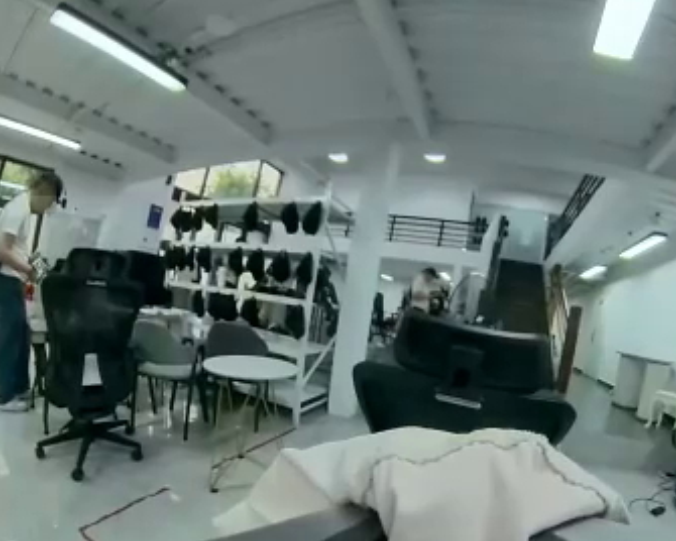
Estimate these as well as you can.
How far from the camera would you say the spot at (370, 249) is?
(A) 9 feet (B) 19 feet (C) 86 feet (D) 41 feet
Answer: A
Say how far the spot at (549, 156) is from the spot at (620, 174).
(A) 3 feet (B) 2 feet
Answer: B
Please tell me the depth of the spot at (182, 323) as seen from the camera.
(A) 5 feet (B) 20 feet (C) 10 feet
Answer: C
